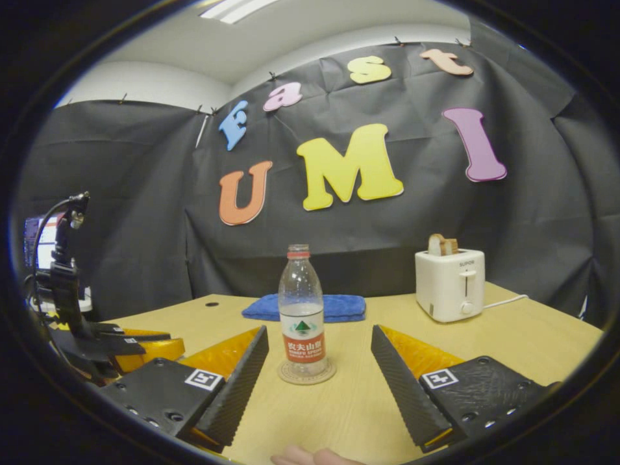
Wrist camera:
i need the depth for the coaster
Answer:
24.0 cm
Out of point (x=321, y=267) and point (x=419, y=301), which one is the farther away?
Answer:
point (x=321, y=267)
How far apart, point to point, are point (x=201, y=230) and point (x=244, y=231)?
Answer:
34.9 cm
